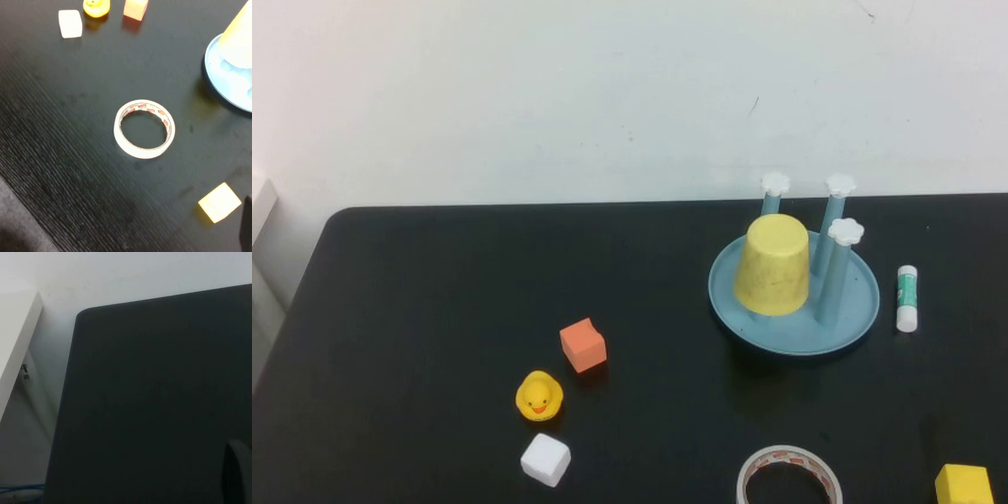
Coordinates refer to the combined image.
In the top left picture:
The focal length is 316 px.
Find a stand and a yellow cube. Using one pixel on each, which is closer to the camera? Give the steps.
Stand: at (233, 97), depth ≈ 56.5 cm
Yellow cube: at (219, 201), depth ≈ 42.5 cm
Comparison: 42.5 < 56.5
Answer: yellow cube
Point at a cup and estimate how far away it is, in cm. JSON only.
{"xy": [250, 32], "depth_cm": 47.5}
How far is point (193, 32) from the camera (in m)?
0.615
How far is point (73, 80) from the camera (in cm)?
50.7
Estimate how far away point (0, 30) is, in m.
0.520
